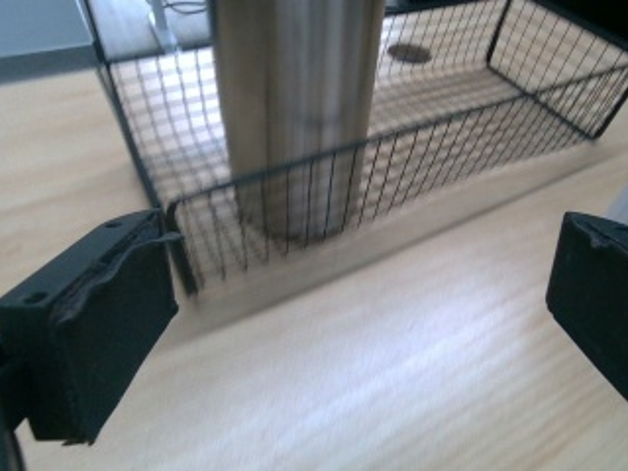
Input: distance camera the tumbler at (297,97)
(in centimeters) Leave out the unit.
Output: 20.2
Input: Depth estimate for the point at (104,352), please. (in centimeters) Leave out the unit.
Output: 7.4
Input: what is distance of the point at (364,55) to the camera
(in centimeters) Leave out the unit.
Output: 21.0
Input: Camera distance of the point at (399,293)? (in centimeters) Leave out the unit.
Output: 25.6
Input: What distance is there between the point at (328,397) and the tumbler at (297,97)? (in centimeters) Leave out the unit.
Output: 14.9
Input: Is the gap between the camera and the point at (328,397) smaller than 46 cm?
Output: yes
